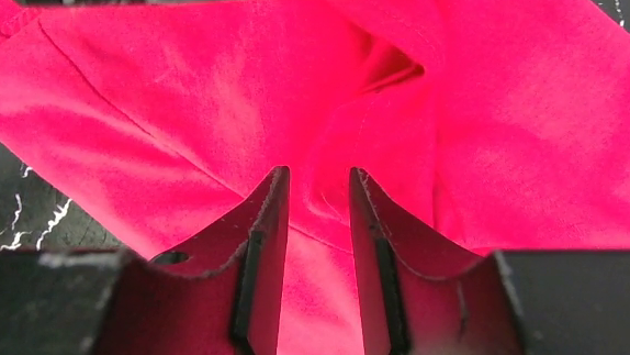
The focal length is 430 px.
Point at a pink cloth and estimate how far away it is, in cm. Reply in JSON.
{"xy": [502, 109], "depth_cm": 18.5}
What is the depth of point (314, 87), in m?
0.188
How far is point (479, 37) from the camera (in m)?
0.181
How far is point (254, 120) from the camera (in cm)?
18.8
